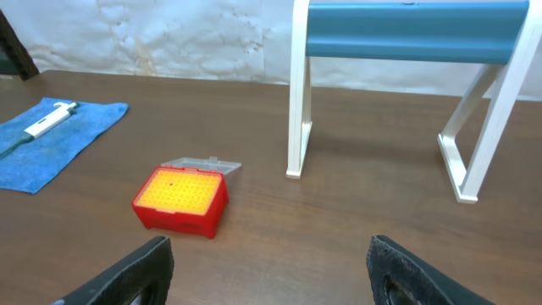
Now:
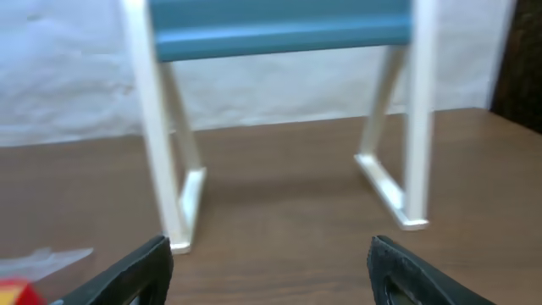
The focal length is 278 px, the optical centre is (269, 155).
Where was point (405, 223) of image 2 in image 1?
[460, 197]
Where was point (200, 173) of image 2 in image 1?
[309, 125]
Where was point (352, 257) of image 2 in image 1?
[410, 209]
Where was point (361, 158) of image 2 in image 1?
[443, 137]
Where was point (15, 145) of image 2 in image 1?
[176, 77]
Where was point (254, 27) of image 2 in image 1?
[380, 38]
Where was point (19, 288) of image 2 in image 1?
[220, 176]
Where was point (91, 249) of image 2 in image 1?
[240, 163]
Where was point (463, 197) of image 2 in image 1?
[523, 189]
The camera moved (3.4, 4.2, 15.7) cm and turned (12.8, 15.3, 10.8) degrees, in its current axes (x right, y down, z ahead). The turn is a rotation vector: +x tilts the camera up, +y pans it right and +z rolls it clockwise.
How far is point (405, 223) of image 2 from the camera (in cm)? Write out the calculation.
In image 1: (460, 197)
Lens distortion: small
Corrected for the turn = (460, 197) rotated by (-12.8, -15.3, -10.8) degrees = (381, 226)
Shift in x = 381 - 405 = -24 px
Pixels from centre = 381 - 269 = 112 px
Depth = (focal length * move right - pixels from centre * move ahead) / shift = (278 * 3.4 - 112 * 15.7) / (-24) = (945.2 - 1758.4) / (-24) = -813.2 / (-24) = 33.9 cm
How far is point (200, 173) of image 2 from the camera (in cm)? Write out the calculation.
In image 1: (309, 125)
Lens distortion: small
Corrected for the turn = (309, 125) rotated by (-12.8, -15.3, -10.8) degrees = (234, 187)
Shift in x = 234 - 200 = 34 px
Pixels from centre = 234 - 269 = -35 px
Depth = (focal length * move right - pixels from centre * move ahead) / shift = (278 * 3.4 - (-35) * 15.7) / 34 = (945.2 - (-549.5)) / 34 = 1494.7 / 34 = 44.0 cm
